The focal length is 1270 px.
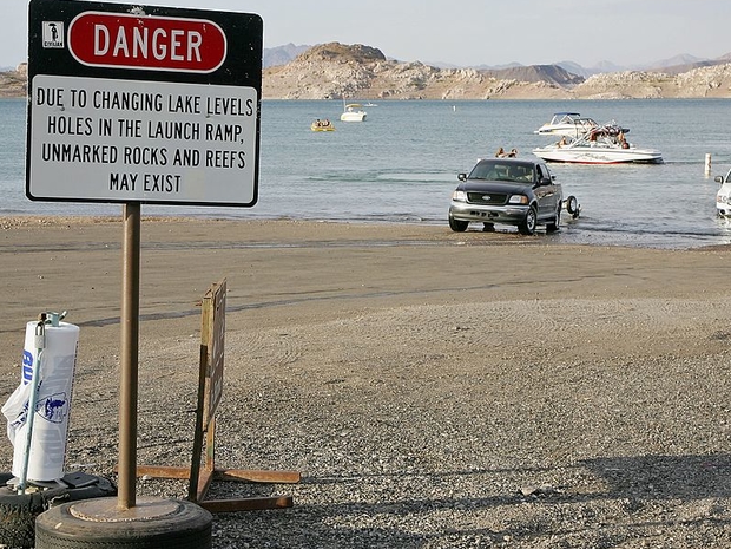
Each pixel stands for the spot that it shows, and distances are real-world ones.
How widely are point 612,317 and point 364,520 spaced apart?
783 cm

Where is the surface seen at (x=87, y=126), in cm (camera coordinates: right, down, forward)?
(-113, -60, 516)

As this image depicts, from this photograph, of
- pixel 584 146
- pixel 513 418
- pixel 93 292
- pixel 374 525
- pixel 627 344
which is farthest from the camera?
pixel 584 146

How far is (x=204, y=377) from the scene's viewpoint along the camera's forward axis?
574 cm

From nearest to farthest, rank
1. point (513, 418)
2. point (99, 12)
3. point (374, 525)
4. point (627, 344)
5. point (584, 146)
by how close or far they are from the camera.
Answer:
1. point (99, 12)
2. point (374, 525)
3. point (513, 418)
4. point (627, 344)
5. point (584, 146)

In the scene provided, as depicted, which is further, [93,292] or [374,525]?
[93,292]

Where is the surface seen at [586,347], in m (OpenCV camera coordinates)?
(1.99, 0.66, 11.43)

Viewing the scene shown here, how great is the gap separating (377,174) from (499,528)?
49.1 m

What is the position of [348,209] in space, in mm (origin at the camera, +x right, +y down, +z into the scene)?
(-495, -1878, 36792)

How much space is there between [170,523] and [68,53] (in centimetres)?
196

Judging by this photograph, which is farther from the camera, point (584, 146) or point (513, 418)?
point (584, 146)

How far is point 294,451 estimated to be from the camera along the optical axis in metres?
7.51

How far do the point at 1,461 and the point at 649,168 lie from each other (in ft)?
173

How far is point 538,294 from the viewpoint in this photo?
16294 millimetres

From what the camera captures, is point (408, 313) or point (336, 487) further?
point (408, 313)

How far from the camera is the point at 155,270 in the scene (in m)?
18.0

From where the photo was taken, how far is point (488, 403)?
900 cm

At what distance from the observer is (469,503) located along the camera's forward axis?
653cm

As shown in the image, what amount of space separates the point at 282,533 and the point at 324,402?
2.98 metres

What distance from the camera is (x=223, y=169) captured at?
5.33m

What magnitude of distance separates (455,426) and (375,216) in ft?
84.6

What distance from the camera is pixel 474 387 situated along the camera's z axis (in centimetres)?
952

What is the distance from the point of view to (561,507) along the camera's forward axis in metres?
6.49
